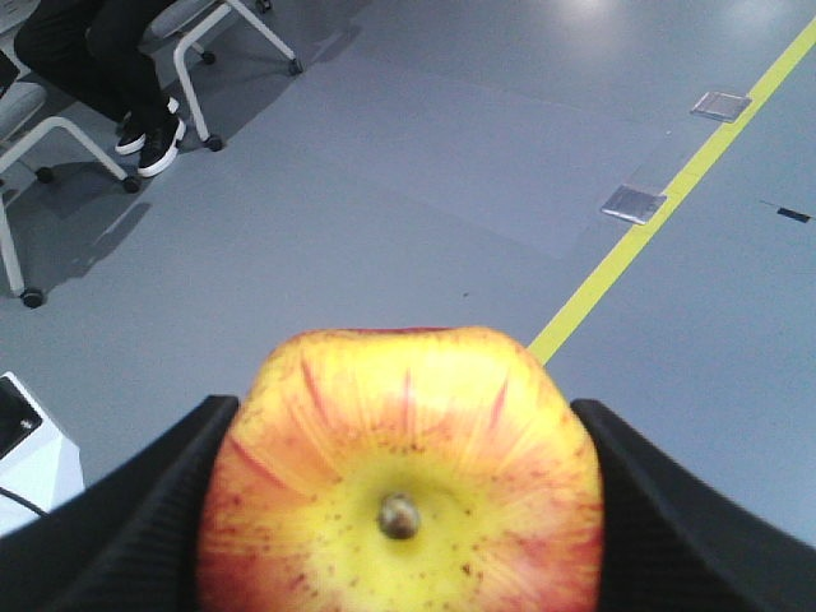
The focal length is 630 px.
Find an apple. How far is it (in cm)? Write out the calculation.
Pixel: (403, 471)
Edge pixels: (213, 469), (598, 469)
Apparent size = 598 − 213 = 385 px
Physical size ≈ 6.1 cm
Distance from the camera = focal length × physical size ÷ apparent size = 630 × 6.1 ÷ 385 = 10.0 cm
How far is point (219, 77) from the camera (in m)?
2.71
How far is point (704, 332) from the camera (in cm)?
131.7
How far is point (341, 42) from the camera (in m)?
2.65
